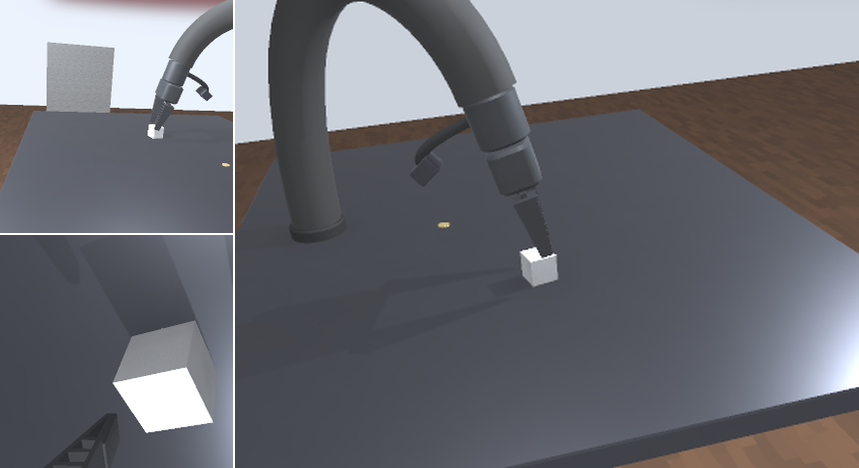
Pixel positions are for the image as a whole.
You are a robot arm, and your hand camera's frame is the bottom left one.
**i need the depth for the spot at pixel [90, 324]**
Somewhere near 0.195 m.

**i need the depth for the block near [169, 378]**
Somewhere near 0.154 m.

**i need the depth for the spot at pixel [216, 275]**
Somewhere near 0.157 m.

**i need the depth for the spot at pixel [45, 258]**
Somewhere near 0.178 m.

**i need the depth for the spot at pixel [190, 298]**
Somewhere near 0.168 m.

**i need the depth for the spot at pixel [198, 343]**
Somewhere near 0.171 m.

